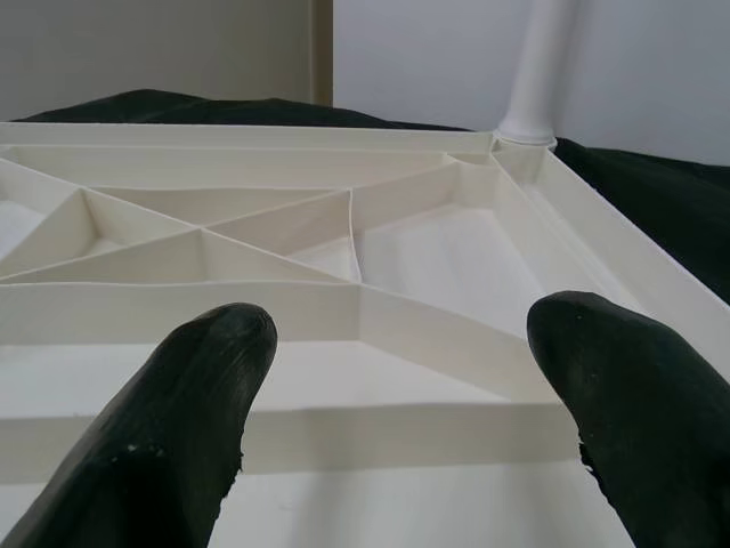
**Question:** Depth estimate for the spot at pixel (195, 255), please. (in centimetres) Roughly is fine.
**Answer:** Somewhere near 23 centimetres.

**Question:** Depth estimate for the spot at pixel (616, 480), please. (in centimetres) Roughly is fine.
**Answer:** Somewhere near 7 centimetres.

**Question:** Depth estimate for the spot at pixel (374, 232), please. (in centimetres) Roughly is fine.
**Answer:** Somewhere near 28 centimetres.

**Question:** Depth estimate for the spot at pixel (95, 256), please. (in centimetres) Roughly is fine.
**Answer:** Somewhere near 20 centimetres.

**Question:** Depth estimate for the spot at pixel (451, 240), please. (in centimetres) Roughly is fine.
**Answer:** Somewhere near 28 centimetres.

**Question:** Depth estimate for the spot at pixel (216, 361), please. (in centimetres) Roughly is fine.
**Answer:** Somewhere near 7 centimetres.

